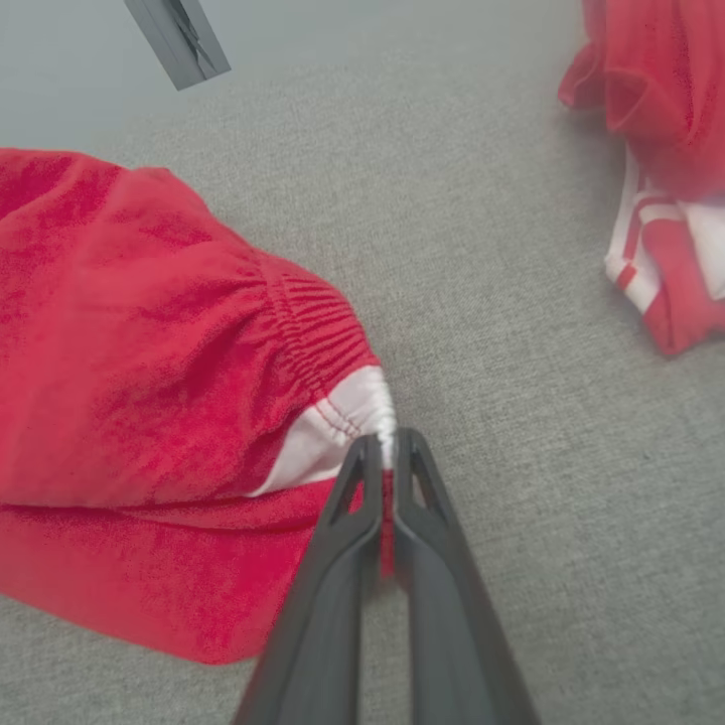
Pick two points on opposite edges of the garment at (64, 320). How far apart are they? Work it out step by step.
Real span ≈ 13.9 cm
Endpoints: (64, 153), (64, 617)
Span in the image = 617 - 153 = 464 px
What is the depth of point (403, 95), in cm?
22.4
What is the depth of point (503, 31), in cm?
23.4
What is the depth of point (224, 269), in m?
0.113
